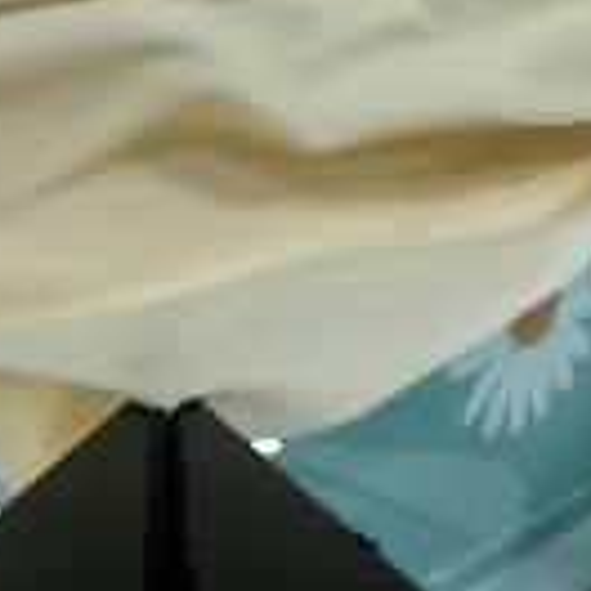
Query: How far from the camera would you say the point at 508,481 is (m)?
Result: approx. 0.508 meters
Query: At what distance from the camera does the point at 579,306 appear (m)?
Result: approx. 0.509 meters
Query: Is the point at 396,458 nearer than 0.76 meters to the camera or not?
Result: yes
Query: How far into the scene is the point at 311,441, counting from the camera (m)?
Result: approx. 0.398 meters
Query: Determine the additional camera distance of the point at 508,387 over the point at 342,503. Measure in m.
Result: approx. 0.064 meters
Query: Need depth of the point at 445,584 from the camera. Measure in m.
Result: approx. 0.493 meters
Query: how far apart the point at 508,387 and the point at 396,458
Measure in m.
Result: approx. 0.074 meters
